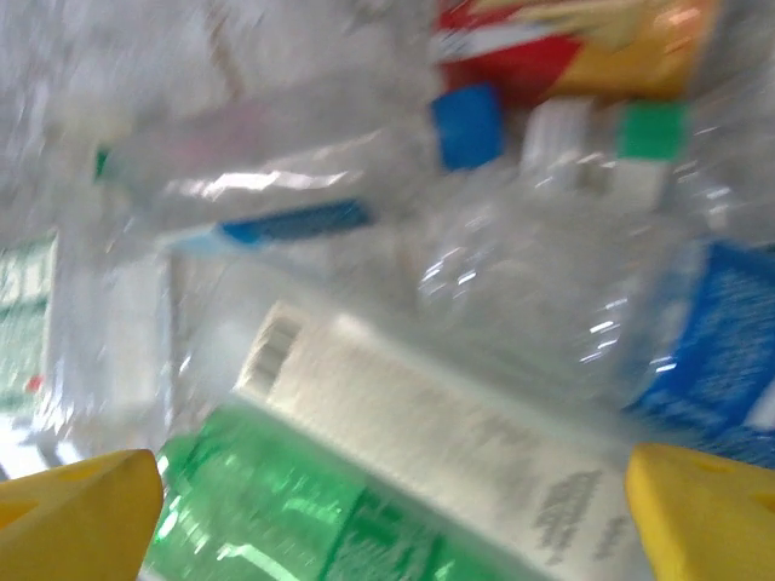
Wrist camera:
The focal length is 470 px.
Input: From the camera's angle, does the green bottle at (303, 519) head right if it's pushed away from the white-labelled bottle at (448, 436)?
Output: no
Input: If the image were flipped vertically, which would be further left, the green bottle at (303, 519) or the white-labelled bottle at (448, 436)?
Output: the green bottle
